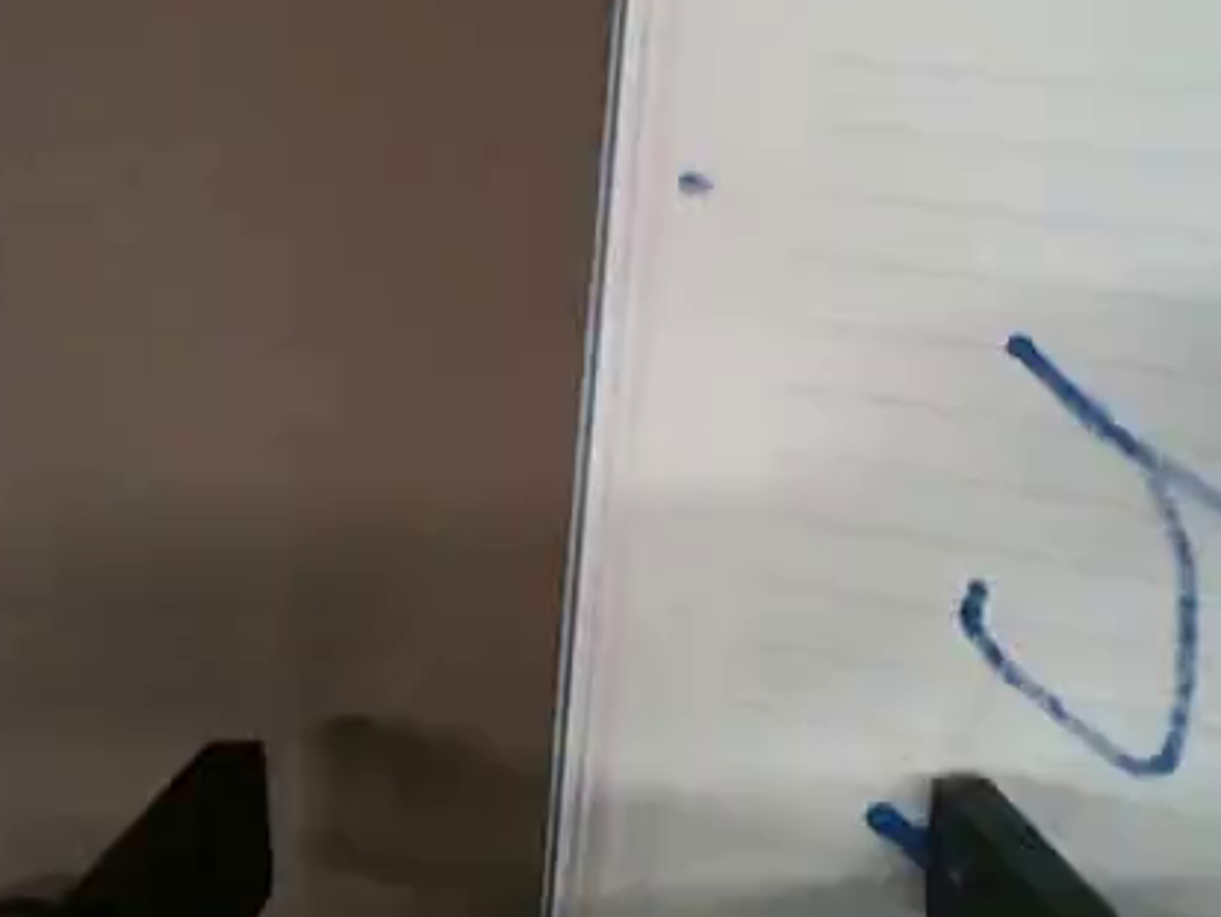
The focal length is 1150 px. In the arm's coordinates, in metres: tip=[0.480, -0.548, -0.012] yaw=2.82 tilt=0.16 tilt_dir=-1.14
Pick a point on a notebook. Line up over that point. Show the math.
Notebook: at (1095, 423)
Where the gripper would land: (611, 764)
Gap right in the picture: about 0.061 m
Gap up in the picture: about 0.048 m
Picture right, in the arm's axes = (cos(yaw), sin(yaw)) = (cos(2.82), sin(2.82)) = (-0.949, 0.316)
Picture up, in the arm's axes = (-sin(yaw), cos(yaw)) = (-0.316, -0.949)
Move = gap right * picture right + gap up * picture up = 0.061 * (-0.949, 0.316) + 0.048 * (-0.316, -0.949) = (-0.073, -0.026) m
Target = tip + move = (0.480, -0.548) + (-0.073, -0.026) = (0.407, -0.574) m
Length of the move = sqrt((-0.073)^2 + (-0.026)^2) = 0.077 m
Already lined up (within 0.02 m)? 0.077 >= 0.02, so no
